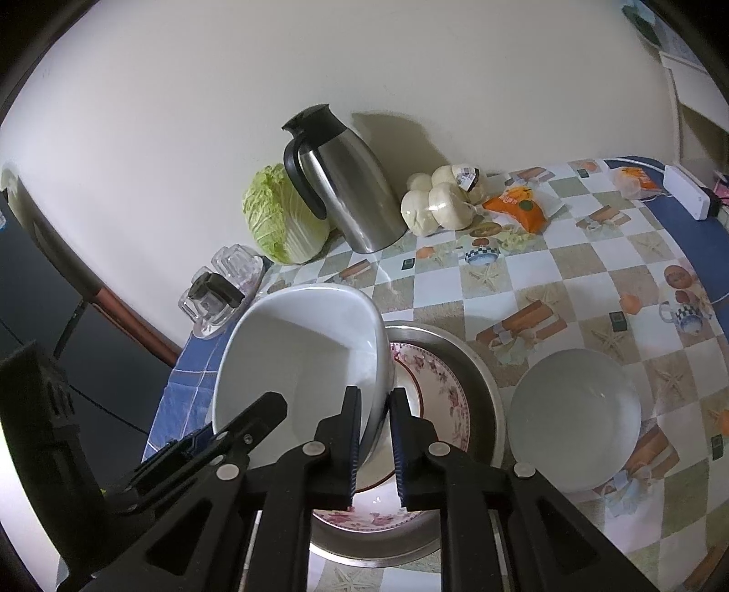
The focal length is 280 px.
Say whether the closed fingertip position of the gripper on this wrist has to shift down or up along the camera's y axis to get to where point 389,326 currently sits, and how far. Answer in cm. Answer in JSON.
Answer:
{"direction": "up", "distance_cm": 3.1}

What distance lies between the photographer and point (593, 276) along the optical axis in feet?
0.839

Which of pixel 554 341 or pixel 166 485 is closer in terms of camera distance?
pixel 166 485

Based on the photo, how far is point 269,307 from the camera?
0.159 metres

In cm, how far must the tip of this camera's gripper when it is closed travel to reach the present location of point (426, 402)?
13.4

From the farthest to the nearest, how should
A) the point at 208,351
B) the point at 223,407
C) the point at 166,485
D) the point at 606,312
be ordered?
the point at 208,351 > the point at 606,312 > the point at 223,407 > the point at 166,485

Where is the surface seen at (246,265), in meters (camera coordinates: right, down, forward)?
(-0.319, -0.144, 0.671)

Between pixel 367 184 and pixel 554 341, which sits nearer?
pixel 554 341

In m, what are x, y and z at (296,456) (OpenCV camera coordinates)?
(-0.021, 0.039, 0.072)

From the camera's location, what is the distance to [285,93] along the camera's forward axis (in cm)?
38.6

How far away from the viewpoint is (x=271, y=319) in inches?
6.44

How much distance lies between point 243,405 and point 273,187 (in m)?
0.419

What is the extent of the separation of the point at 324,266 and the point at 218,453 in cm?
47.4

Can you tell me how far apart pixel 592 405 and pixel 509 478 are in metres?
0.215

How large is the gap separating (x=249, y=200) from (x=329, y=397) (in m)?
0.448

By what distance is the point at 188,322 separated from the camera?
1.124 m

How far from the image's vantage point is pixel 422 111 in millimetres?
397

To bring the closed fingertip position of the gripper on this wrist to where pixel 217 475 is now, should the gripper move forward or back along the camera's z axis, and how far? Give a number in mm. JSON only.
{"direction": "back", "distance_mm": 69}

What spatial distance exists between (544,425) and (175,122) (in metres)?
0.873

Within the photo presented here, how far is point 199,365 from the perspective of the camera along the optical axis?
0.559 meters

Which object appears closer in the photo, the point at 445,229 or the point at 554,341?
the point at 554,341

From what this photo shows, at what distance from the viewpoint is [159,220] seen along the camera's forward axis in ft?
2.172

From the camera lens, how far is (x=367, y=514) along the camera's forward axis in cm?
19.3

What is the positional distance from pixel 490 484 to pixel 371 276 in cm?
40.6

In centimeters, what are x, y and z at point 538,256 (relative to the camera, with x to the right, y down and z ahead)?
(22.5, -8.6, 31.6)

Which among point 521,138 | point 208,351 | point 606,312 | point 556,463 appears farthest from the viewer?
point 208,351

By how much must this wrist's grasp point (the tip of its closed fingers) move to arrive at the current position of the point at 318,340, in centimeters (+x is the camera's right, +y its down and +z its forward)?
(-3.3, -2.4, 4.5)
